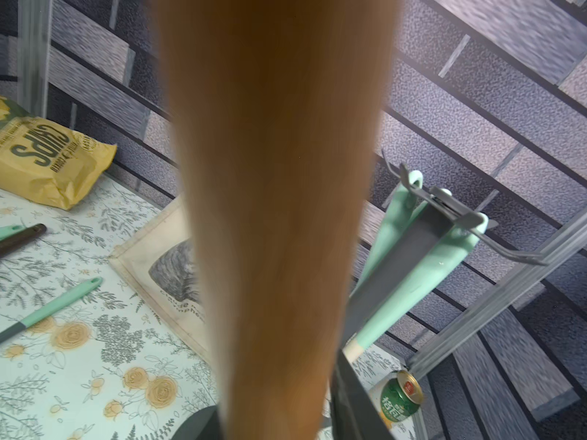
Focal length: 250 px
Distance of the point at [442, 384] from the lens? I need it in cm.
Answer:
62.6 cm.
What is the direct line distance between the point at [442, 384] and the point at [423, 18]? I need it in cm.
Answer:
76.4 cm.
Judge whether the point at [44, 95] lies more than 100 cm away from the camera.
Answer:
No.
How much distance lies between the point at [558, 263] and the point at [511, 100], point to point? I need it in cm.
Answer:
33.2 cm.
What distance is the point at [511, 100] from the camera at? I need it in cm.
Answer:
47.7 cm.
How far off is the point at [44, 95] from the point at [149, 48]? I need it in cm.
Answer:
32.7 cm.
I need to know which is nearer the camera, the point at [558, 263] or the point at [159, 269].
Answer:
The point at [159, 269].
